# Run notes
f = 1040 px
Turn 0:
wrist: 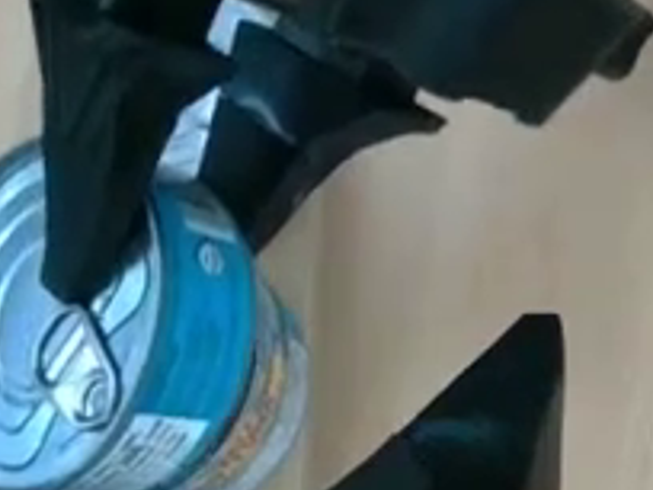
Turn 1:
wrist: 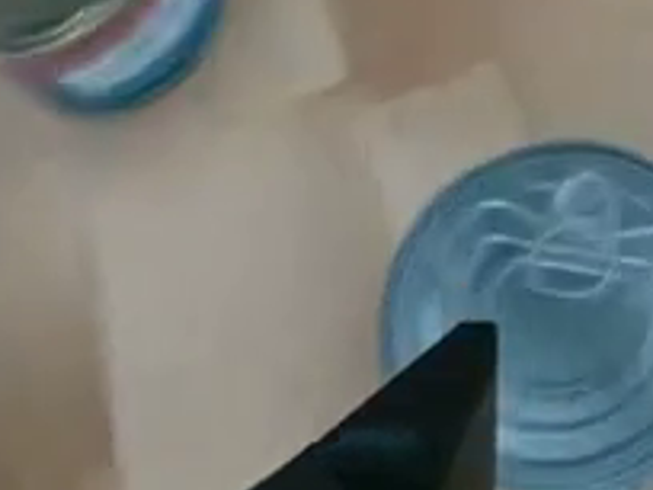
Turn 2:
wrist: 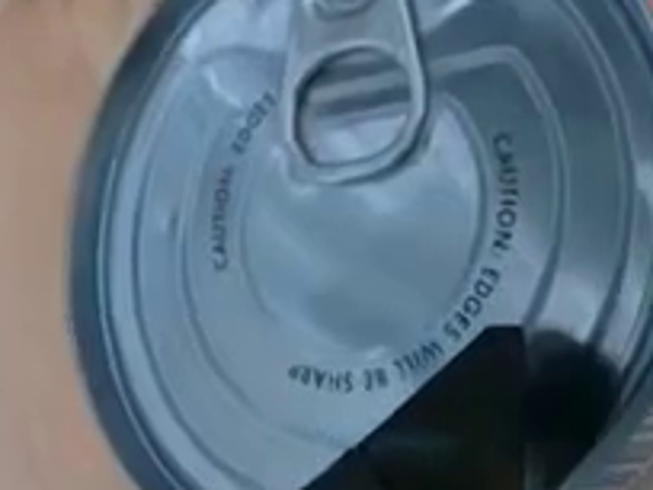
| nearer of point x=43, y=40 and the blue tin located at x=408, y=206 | blue tin located at x=408, y=206 |
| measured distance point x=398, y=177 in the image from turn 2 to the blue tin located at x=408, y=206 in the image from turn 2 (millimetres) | 4 |
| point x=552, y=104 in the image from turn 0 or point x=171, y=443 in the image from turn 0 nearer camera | point x=552, y=104 in the image from turn 0 |
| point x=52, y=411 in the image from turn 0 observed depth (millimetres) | 249 |
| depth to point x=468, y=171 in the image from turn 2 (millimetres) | 113 |
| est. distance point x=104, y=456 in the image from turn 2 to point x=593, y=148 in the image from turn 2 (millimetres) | 111 |
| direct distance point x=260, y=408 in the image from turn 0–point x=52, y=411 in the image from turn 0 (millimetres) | 65 |
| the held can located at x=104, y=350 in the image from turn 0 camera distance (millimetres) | 245 |
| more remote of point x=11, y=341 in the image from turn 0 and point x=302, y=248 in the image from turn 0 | point x=302, y=248 in the image from turn 0 |
